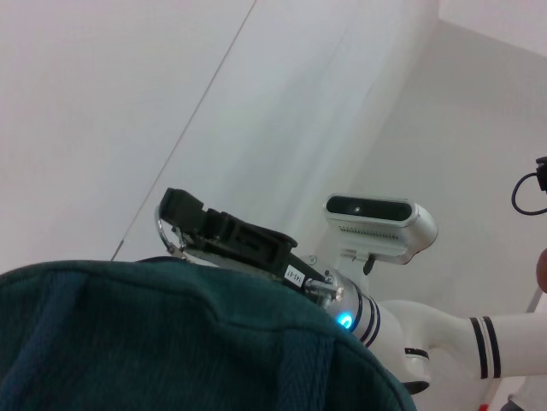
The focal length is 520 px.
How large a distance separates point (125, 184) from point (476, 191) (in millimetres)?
1365

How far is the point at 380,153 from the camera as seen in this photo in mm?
1800

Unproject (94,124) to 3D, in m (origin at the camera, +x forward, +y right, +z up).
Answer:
(0.581, -0.192, 0.093)

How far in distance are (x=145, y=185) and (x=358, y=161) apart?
111.9 cm

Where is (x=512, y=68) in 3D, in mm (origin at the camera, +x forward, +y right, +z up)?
(1755, 814, 467)

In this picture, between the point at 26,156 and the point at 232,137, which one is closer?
the point at 26,156

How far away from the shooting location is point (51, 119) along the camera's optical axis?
527mm

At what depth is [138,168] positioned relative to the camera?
2.252 ft

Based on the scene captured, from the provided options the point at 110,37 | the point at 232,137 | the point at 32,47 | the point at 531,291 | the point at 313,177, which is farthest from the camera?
the point at 531,291

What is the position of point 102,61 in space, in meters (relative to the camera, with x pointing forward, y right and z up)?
(0.551, -0.173, 0.154)

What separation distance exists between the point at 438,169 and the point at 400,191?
0.144 m

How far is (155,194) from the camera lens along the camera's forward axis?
750 millimetres

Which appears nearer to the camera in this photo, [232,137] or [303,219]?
[232,137]

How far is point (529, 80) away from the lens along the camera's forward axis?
1737 millimetres

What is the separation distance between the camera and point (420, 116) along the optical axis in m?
1.796

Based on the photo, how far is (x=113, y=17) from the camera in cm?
53.7

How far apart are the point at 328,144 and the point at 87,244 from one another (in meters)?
0.815

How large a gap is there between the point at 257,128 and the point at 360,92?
54.3cm

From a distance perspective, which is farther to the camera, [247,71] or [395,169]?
[395,169]

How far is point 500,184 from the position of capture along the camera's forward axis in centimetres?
171.7

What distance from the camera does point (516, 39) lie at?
1.715 metres

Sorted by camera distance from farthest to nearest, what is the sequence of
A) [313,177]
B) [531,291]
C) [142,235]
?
[531,291] → [313,177] → [142,235]

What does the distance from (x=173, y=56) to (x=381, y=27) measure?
804 millimetres
